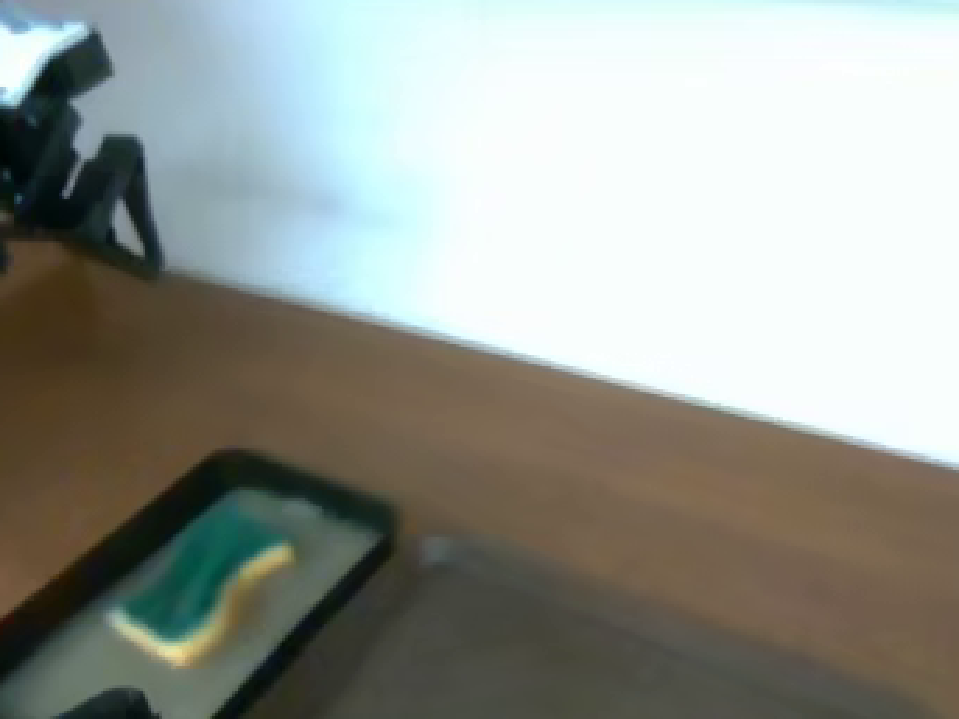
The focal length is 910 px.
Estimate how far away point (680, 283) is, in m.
0.759
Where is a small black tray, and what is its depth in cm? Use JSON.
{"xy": [233, 468], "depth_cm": 74.2}
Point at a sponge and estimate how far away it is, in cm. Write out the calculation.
Location: (177, 616)
Opposite edges: (145, 649), (260, 524)
Apparent size = √((260 - 145)² + (649 - 524)²) = 170 px
Physical size ≈ 11.8 cm
Distance = focal length × physical size / apparent size = 910 × 11.8 / 170 = 63.2 cm
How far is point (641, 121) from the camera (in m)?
0.684
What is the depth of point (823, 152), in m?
0.646
